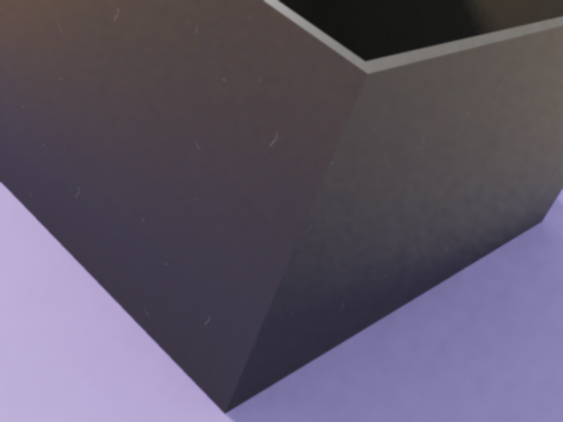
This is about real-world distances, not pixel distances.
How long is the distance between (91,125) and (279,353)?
16.7 cm

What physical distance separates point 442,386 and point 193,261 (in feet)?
0.639

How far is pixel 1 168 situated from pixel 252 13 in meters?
0.258

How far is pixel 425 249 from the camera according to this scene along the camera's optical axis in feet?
1.827

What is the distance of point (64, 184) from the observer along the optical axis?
1.708 feet

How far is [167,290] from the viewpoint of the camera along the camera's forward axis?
0.480 m

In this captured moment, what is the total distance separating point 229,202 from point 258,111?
5.4 centimetres

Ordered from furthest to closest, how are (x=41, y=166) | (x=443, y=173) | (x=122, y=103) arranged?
(x=41, y=166) > (x=443, y=173) > (x=122, y=103)

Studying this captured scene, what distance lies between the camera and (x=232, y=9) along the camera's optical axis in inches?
15.41

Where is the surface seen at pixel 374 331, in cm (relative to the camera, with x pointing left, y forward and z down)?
(-6.2, 56.9, 8.1)

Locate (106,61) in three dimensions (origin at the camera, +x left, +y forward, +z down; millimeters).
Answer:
(95, 463, -81)

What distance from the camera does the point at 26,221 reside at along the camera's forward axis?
21.58 inches

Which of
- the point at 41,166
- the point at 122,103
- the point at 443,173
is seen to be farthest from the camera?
the point at 41,166

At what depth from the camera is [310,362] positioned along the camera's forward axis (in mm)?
528

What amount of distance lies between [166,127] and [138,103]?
0.024 meters

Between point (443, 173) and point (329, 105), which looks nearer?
point (329, 105)

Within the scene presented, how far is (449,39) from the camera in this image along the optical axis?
763 millimetres

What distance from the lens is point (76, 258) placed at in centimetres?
53.4

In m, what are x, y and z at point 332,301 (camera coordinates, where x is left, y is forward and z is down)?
(-0.030, 0.490, 0.052)

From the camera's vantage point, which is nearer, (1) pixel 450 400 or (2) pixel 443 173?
(2) pixel 443 173

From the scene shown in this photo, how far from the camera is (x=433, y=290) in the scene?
2.056 ft

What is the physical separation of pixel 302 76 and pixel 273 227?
0.254ft
